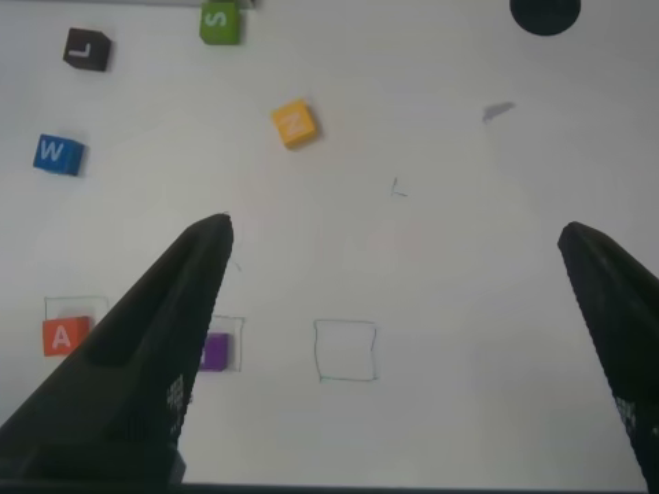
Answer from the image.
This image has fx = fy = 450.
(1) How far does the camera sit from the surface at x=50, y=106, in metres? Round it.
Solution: around 0.41 metres
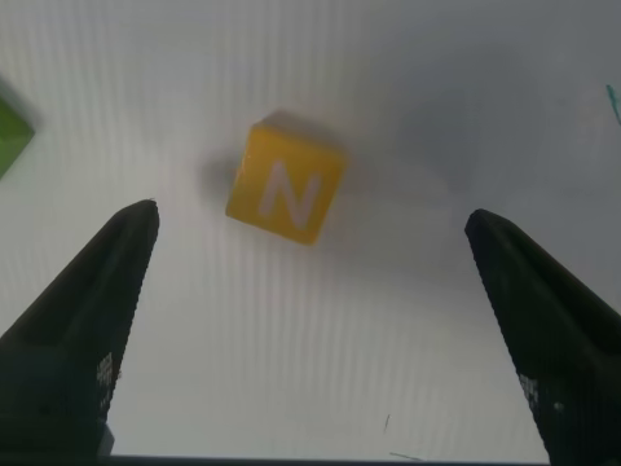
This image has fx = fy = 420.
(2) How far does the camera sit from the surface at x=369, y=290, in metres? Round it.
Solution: around 0.15 metres
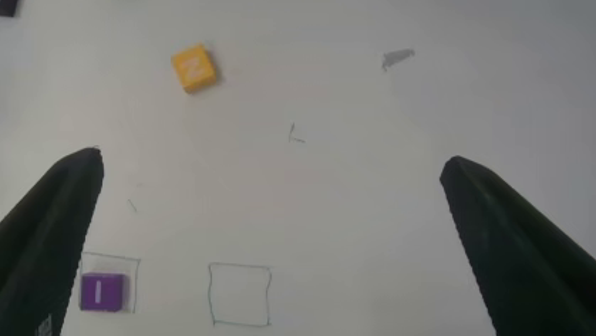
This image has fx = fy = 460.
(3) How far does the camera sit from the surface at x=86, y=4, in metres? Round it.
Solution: around 0.40 metres
